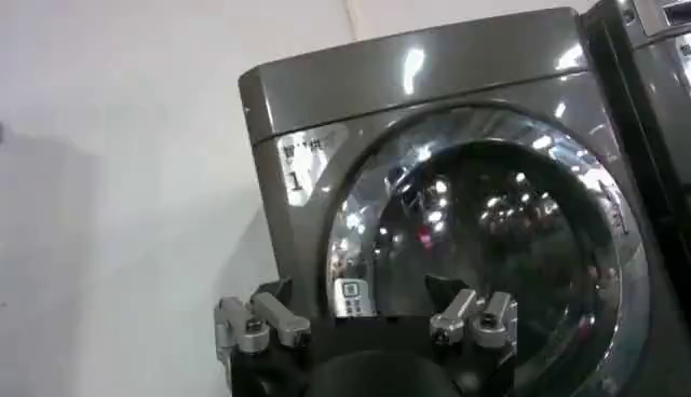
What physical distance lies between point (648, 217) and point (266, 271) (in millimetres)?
1085

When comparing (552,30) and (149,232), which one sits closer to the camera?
(552,30)

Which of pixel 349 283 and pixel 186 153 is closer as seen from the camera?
pixel 349 283

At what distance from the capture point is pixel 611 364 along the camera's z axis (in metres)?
0.581

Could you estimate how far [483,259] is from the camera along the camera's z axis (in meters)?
0.630

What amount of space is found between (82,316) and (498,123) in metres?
1.401

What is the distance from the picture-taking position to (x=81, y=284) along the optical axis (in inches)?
47.90

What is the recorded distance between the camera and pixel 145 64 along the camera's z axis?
1349 mm

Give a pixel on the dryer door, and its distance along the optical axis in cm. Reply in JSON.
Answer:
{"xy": [486, 228], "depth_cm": 63.7}

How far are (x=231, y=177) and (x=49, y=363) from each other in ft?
2.791

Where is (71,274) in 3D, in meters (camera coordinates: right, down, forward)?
(-0.936, 0.261, 1.218)

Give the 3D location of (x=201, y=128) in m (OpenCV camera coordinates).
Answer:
(-0.534, -0.264, 1.338)

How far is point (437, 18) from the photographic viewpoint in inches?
59.18

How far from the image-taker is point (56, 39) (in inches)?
52.16

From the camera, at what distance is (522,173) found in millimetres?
624

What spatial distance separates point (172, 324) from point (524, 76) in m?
1.275

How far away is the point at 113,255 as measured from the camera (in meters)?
1.241
